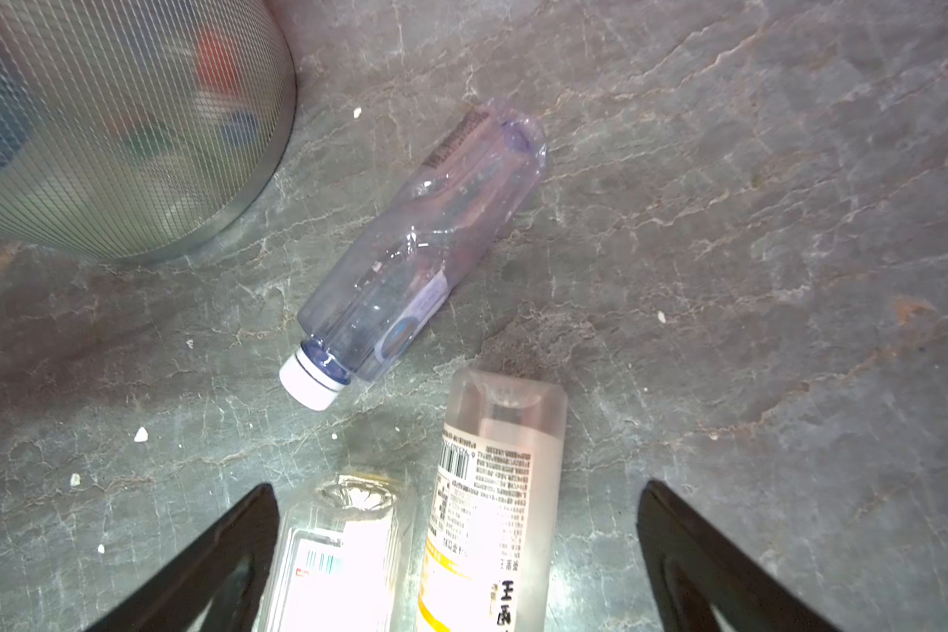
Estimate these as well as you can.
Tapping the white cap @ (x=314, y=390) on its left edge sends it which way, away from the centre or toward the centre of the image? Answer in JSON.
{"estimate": "toward the centre"}
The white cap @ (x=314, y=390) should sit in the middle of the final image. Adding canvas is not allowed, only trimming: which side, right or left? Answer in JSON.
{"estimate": "right"}
